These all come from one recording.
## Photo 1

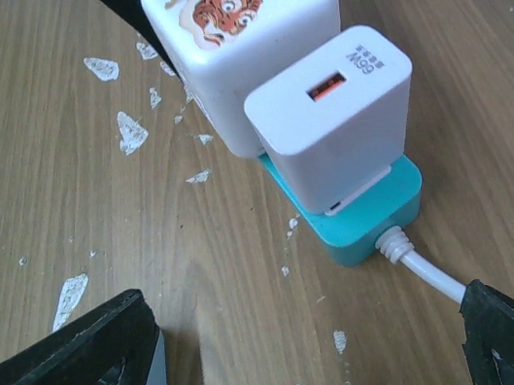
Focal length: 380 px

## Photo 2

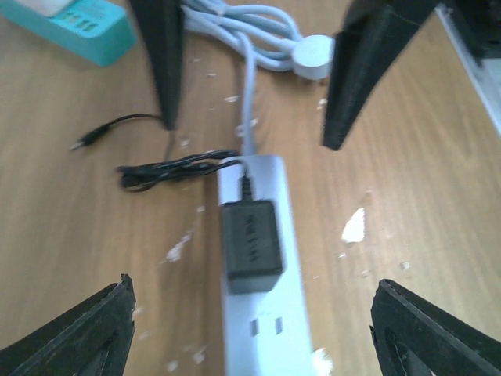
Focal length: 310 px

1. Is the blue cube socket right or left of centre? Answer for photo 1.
right
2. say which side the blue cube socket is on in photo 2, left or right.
left
